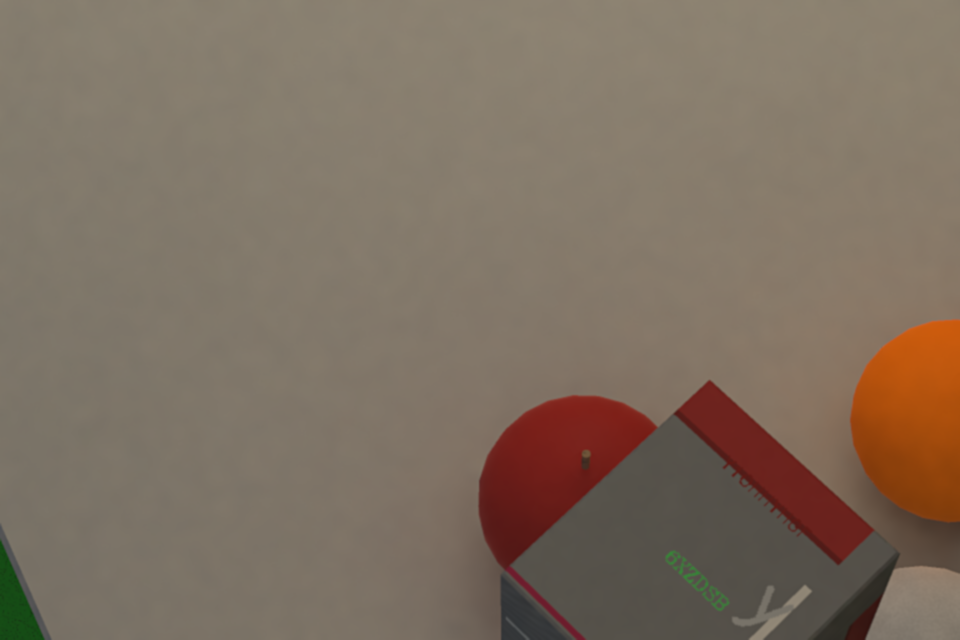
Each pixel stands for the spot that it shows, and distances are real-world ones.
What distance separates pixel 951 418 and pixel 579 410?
4.45 inches

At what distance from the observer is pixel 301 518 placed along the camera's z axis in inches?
33.93

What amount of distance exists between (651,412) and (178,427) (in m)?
0.155

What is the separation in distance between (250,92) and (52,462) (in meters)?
0.149

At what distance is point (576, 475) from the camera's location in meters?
0.802

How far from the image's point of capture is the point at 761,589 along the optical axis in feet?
2.046

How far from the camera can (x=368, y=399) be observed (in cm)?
87.8

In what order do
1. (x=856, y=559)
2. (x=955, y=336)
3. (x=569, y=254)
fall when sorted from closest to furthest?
(x=856, y=559), (x=955, y=336), (x=569, y=254)

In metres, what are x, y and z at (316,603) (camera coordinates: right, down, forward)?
(-0.052, 0.090, 0.850)

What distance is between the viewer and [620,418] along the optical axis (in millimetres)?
816

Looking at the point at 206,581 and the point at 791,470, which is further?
the point at 206,581

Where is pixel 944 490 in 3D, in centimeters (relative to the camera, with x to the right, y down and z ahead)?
(14.2, 5.2, 81.8)

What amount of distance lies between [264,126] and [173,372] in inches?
3.77

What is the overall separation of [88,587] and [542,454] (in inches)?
6.21

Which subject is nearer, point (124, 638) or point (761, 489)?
point (761, 489)

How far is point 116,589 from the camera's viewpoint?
853mm

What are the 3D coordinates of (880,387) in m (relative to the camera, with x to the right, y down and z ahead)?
(0.124, 0.021, 0.826)

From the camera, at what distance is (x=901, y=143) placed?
915 mm

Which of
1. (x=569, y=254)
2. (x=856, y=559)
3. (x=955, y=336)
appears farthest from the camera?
(x=569, y=254)

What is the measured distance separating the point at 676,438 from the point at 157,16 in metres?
0.365

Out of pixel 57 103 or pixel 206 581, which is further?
pixel 57 103

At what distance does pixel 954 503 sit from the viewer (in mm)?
822

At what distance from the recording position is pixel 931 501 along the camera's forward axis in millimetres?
823
